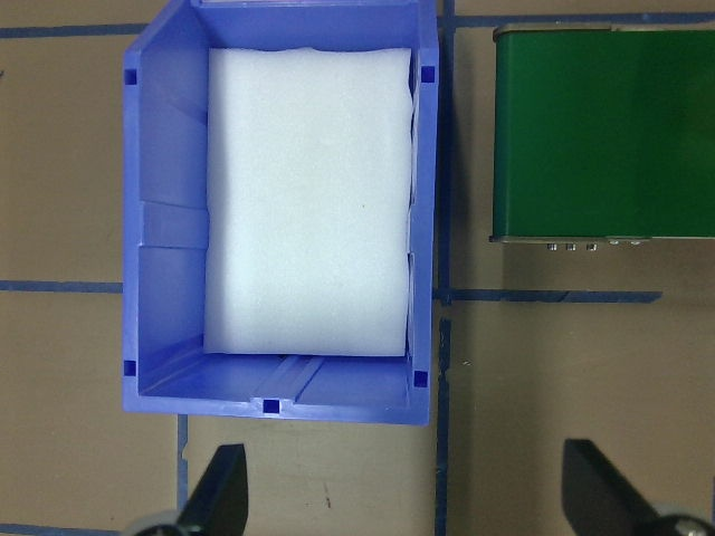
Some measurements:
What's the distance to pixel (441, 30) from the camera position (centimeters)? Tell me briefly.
From the viewpoint of this photo, pixel (441, 30) is 44.6 centimeters away.
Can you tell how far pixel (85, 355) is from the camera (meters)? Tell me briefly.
Seen from the camera, pixel (85, 355) lies at a depth of 0.485 meters.
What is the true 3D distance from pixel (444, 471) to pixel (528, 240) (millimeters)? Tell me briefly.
Measured point to point, pixel (444, 471) and pixel (528, 240) are 223 millimeters apart.
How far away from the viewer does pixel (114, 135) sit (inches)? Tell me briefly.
From where the picture was taken, pixel (114, 135) is about 18.7 inches away.
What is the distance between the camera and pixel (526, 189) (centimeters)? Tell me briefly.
In this image, the depth of pixel (526, 189) is roughly 37.5 centimeters.
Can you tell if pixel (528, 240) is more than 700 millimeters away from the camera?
No.
